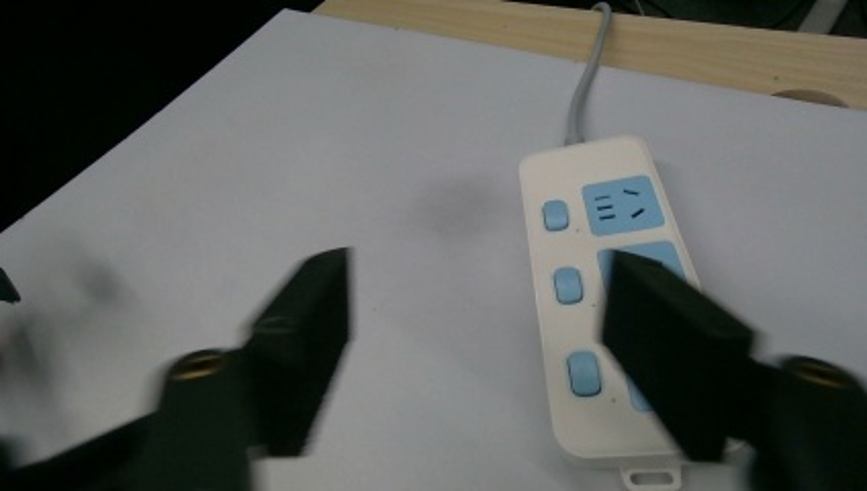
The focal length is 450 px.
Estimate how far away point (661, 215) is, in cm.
21.2
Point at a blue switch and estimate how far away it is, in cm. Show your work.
Pixel: (585, 379)
Edges: (580, 353), (588, 395)
Apparent span = sqrt((588 - 580)^2 + (395 - 353)^2) = 43 px
Actual span ≈ 1.7 cm
Distance from the camera = focal length * actual span / apparent span = 450 * 1.7 / 43 = 17.8 cm
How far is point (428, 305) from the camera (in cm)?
25.6
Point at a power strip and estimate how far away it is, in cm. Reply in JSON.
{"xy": [598, 209], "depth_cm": 22.3}
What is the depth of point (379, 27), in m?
0.450
